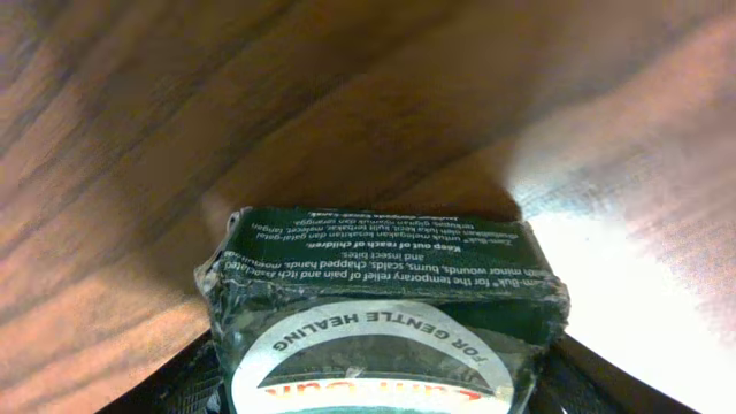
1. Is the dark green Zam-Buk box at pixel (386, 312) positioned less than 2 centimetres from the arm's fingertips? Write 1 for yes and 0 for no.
0
